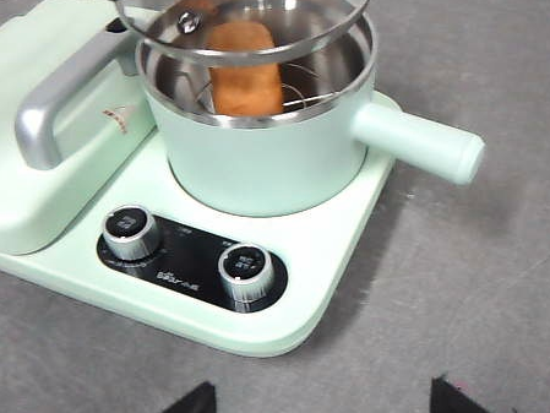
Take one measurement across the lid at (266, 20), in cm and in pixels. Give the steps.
Physical span ≈ 14.2 cm
Endpoints: (125, 20), (354, 20)
Apparent span = 354 − 125 = 229 px
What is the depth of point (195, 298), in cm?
34.9
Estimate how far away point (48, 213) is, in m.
0.365
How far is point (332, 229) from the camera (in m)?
0.382
